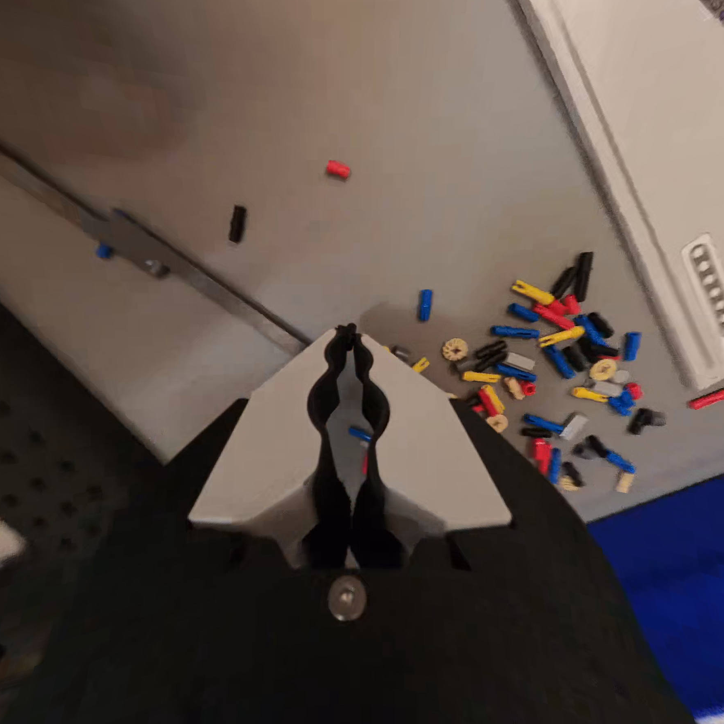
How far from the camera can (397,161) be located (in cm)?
15.2

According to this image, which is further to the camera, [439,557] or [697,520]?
[697,520]

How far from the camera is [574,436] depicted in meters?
0.204

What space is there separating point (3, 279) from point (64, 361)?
0.156ft

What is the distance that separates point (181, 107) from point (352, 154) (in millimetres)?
76

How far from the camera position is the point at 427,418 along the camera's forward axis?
0.291 feet

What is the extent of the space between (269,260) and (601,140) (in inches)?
6.21

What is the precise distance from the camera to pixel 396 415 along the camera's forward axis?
3.52 inches

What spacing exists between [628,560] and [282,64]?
1.034 ft

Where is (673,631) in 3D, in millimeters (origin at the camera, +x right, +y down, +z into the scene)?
(152, 132, 161)

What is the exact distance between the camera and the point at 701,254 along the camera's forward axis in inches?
6.51

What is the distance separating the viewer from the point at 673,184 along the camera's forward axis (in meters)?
0.155

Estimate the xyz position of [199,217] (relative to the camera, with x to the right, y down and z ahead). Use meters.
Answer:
(-0.078, -0.069, 0.158)

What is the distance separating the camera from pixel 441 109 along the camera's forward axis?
0.479ft

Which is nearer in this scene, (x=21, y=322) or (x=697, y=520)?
(x=21, y=322)

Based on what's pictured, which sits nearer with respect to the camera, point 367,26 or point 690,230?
point 367,26

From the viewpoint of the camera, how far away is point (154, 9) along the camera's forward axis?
132 millimetres

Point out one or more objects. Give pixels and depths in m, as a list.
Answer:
- bench (385, 106): 0.145 m
- small pins (555, 360): 0.183 m
